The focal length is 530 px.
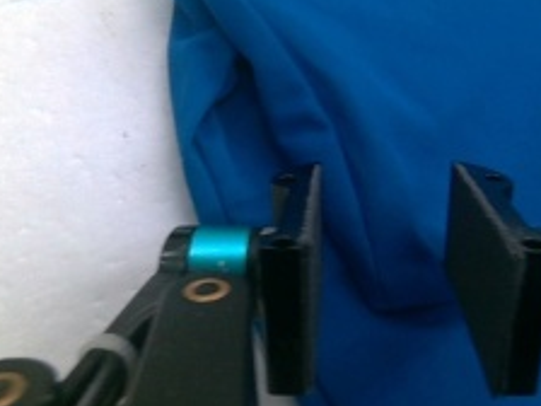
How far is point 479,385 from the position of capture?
97mm

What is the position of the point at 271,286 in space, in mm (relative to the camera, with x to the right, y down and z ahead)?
(0, 12, 75)

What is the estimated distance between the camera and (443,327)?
10.0 centimetres

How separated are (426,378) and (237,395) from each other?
0.06 metres

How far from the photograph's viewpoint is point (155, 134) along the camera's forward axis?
12.9 cm

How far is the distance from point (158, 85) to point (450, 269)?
0.271ft

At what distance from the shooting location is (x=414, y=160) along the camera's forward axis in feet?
0.38

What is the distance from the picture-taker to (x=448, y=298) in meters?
0.10

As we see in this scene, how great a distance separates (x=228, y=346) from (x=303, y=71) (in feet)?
0.25

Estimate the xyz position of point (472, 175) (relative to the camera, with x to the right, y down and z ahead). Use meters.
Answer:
(0.038, -0.005, 0.094)

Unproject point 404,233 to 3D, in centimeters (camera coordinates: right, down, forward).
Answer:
(2.8, 0.6, 10.5)

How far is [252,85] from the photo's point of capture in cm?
12.4

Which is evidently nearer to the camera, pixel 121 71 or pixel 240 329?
pixel 240 329

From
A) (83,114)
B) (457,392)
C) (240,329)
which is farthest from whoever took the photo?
(83,114)

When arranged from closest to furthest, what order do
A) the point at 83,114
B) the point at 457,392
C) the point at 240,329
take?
the point at 240,329
the point at 457,392
the point at 83,114

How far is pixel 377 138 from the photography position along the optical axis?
113 mm

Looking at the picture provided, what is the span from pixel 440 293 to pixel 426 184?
25mm

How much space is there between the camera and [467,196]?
9.1 centimetres

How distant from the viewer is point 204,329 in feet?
0.21

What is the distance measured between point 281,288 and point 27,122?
0.270ft

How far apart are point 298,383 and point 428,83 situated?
0.09m

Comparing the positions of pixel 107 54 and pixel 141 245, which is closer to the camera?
pixel 141 245
